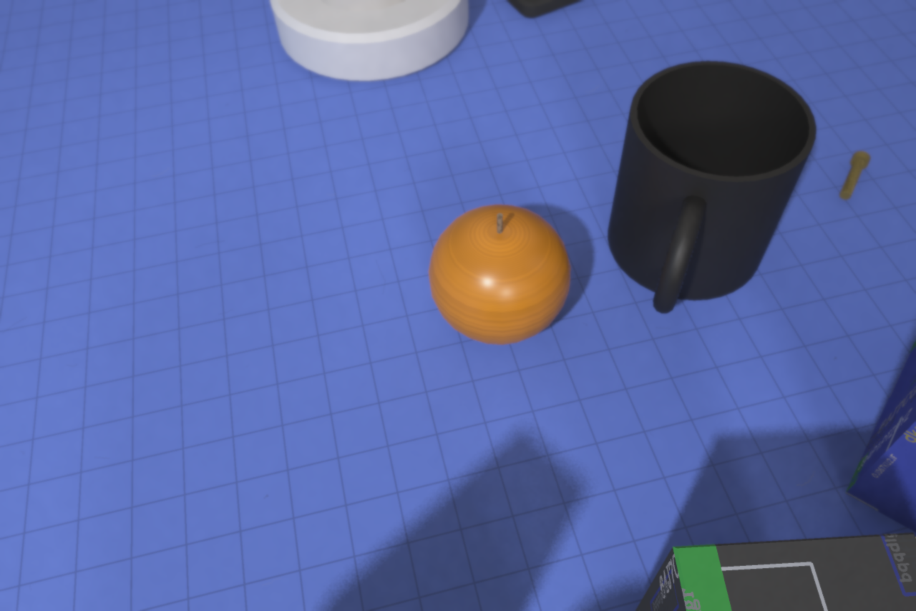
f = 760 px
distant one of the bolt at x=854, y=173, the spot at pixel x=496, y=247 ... The bolt at x=854, y=173.
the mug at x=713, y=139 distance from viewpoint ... 15.2 inches.
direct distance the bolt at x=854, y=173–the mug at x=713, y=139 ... 3.5 inches.
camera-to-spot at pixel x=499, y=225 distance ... 12.7 inches.
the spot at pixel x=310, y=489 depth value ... 12.8 inches.
